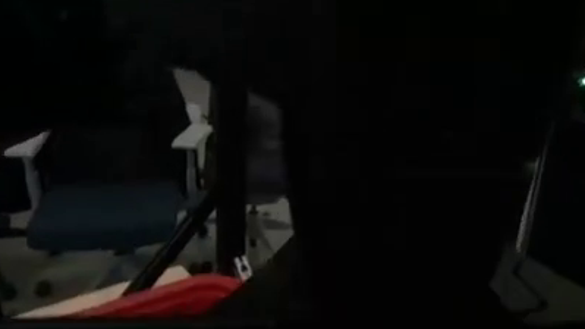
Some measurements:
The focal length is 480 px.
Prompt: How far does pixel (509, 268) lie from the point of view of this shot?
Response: Around 2.7 in.

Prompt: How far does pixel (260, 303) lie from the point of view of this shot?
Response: Around 2.5 in.

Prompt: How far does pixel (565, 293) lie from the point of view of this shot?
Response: Around 2.4 in.

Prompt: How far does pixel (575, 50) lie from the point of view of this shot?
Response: Around 2.1 in.

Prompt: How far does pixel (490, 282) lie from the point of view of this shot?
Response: Around 2.5 in.

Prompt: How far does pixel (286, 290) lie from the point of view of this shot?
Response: Around 2.6 in.

